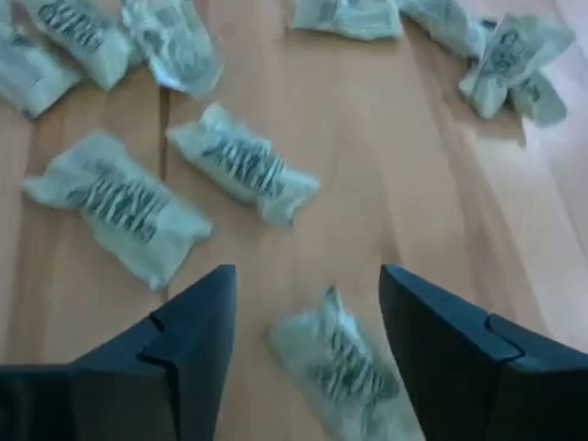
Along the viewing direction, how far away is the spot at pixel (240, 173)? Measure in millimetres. 140mm.
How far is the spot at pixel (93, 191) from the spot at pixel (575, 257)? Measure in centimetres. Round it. 19cm.
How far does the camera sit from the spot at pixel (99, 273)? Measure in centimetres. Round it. 12cm.
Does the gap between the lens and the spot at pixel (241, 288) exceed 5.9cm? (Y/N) Y.
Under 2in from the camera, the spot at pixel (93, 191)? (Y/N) N.
